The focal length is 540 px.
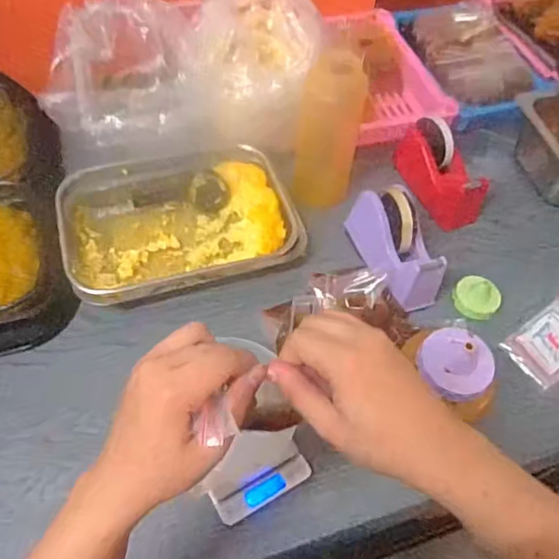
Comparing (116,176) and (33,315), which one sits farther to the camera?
(116,176)

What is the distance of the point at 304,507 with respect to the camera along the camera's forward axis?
561 mm

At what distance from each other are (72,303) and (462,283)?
50.5 cm

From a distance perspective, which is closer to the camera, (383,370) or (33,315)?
(383,370)

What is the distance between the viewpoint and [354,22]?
0.97 m

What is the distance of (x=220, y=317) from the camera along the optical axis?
0.73 metres

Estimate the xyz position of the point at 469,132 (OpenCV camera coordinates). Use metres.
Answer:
(0.304, -0.235, 0.867)

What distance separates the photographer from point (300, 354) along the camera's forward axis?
1.062 feet

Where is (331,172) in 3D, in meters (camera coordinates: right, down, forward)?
(0.073, -0.151, 0.765)

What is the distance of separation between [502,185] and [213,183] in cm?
45.5

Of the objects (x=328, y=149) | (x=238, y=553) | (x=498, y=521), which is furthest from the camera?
(x=328, y=149)

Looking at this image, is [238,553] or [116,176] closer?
[238,553]

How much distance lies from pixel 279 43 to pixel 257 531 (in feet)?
2.19

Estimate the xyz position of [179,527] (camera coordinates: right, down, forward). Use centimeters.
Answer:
(-10.1, 25.0, 54.6)

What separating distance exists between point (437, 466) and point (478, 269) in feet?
1.75

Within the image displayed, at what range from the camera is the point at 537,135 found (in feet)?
2.73

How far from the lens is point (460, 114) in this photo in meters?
0.86

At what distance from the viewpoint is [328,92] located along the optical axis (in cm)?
69.1

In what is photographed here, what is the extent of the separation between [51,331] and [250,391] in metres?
0.44

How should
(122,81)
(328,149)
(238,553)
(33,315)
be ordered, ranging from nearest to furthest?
1. (238,553)
2. (33,315)
3. (328,149)
4. (122,81)

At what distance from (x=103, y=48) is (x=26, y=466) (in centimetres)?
61.7

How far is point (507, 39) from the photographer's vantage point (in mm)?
991

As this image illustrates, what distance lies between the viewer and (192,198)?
78.2 cm
